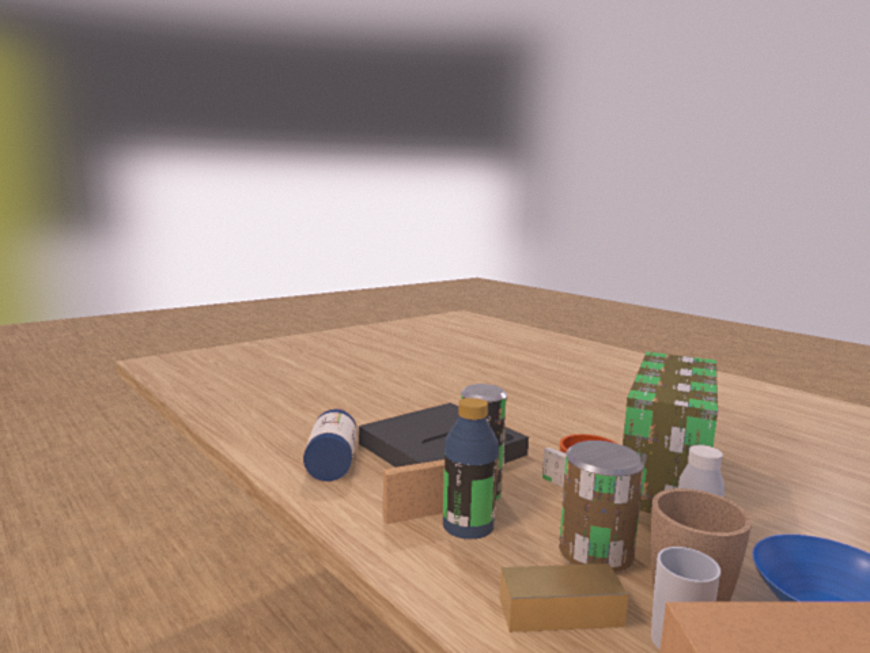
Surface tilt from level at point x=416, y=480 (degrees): 90
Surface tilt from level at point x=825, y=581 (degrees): 41
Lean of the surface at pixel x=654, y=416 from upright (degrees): 0
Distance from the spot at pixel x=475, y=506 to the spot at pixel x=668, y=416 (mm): 237
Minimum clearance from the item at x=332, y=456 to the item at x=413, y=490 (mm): 98
